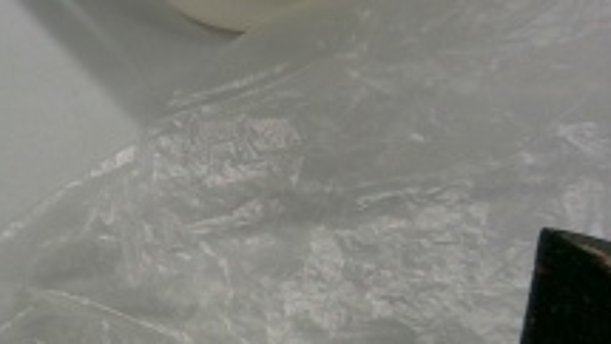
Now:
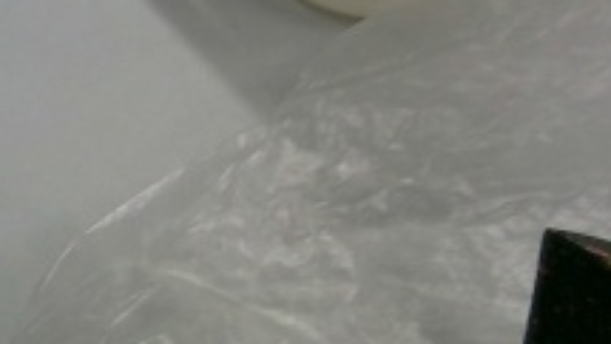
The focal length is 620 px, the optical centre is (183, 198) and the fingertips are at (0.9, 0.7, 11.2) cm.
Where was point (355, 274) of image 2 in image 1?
[232, 279]
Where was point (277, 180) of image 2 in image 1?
[150, 195]
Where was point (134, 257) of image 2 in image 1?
[20, 277]
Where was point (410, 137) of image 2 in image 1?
[281, 145]
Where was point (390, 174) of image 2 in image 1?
[263, 182]
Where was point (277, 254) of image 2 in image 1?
[154, 266]
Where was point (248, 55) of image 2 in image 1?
[139, 74]
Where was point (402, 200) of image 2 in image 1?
[275, 206]
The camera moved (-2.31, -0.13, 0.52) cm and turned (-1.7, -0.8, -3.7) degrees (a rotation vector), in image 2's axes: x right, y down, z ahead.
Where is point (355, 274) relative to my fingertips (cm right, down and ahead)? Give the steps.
In image 1: (232, 279)
Lens distortion: small
Corrected for the turn = (232, 279) rotated by (1.7, 0.8, 3.7) degrees = (236, 264)
Parallax in x = 236 - 355 = -119 px
Pixels from centre = 236 - 183 = 53 px
Depth = (focal length · move right - pixels from centre · move ahead) / parallax = (620 · (-2.31) - 53 · 0.52) / (-119) = (-1432.2 - 27.56) / (-119) = -1459.76 / (-119) = 12.3 cm
Right of the camera = (x - centre x) · depth / focal length = (355 - 183) · 12.3 / 620 = 3.4 cm
Down from the camera = (y - centre y) · depth / focal length = (274 - 198) · 12.3 / 620 = 1.5 cm
Offset = (right, down, depth) - fingertips = (3.4, 1.5, 12.3) - (0.9, 0.7, 11.2) = (2.5, 0.8, 1.1) cm
Would the fingertips close on that exact spot? maybe
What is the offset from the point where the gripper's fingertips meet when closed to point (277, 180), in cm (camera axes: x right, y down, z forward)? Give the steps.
In image 1: (150, 195)
Lens distortion: small
Corrected for the turn = (150, 195) rotated by (1.7, 0.8, 3.7) degrees = (160, 175)
Parallax in x = 160 - 277 = -117 px
Pixels from centre = 160 - 183 = -23 px
Depth = (focal length · move right - pixels from centre · move ahead) / parallax = (620 · (-2.31) - (-23) · 0.52) / (-117) = (-1432.2 - (-11.96)) / (-117) = -1420.24 / (-117) = 12.1 cm
Right of the camera = (x - centre x) · depth / focal length = (277 - 183) · 12.1 / 620 = 1.8 cm
Down from the camera = (y - centre y) · depth / focal length = (180 - 198) · 12.1 / 620 = -0.4 cm
Offset = (right, down, depth) - fingertips = (1.8, -0.4, 12.1) - (0.9, 0.7, 11.2) = (0.9, -1.1, 0.9) cm
Would the fingertips close on that exact spot? maybe
